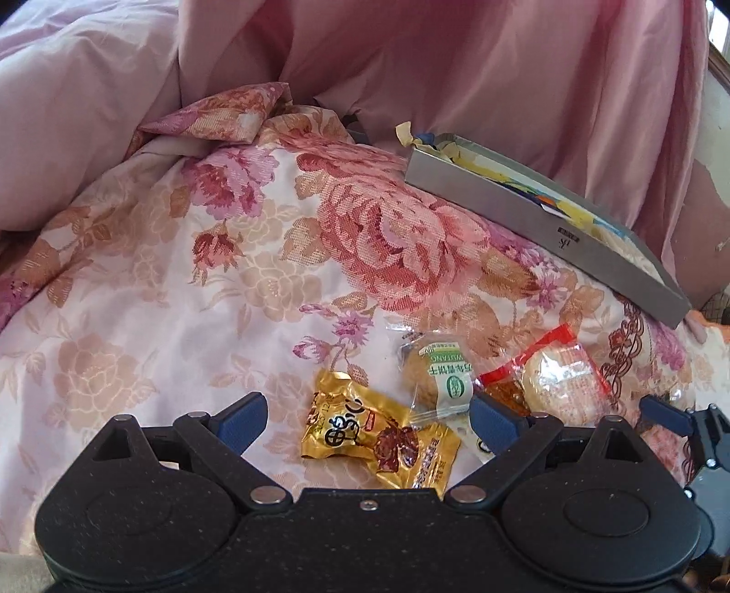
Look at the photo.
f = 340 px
**Question:** The floral bedspread @ <182, 297> or the surface at <612, 202>, farther from camera?
a: the surface at <612, 202>
b: the floral bedspread @ <182, 297>
**Answer:** a

**Question:** Compute the norm of the vector from the pink curtain @ <456, 68> to the floral bedspread @ <182, 297>.
a: 40.6 inches
b: 19.9 inches
**Answer:** b

**Question:** How far apart are the surface at <465, 213> and the surface at <410, 34> in real space, point to point?
a: 7.8 inches
b: 34.8 inches
c: 16.4 inches
**Answer:** c

**Question:** What distance separates the pink curtain @ <456, 68> from the camera?
a: 16.7 inches
b: 10.8 inches
**Answer:** a

**Question:** Using depth, how far is the surface at <477, 122> from the surface at <612, 202>?
a: 10.3 inches
b: 4.8 inches
c: 22.1 inches
d: 47.5 inches
**Answer:** a

**Question:** Which of these is closer to the viewer: the surface at <465, 213> or the surface at <477, 122>?
a: the surface at <465, 213>
b: the surface at <477, 122>
**Answer:** a

**Question:** What's the depth of the surface at <164, 229> in this frame?
a: 32.6 inches
b: 18.1 inches
c: 5.6 inches
d: 10.1 inches
**Answer:** d

**Question:** Estimate the true distance between the surface at <426, 454> and the surface at <528, 105>.
a: 19.9 inches
b: 9.1 inches
**Answer:** a

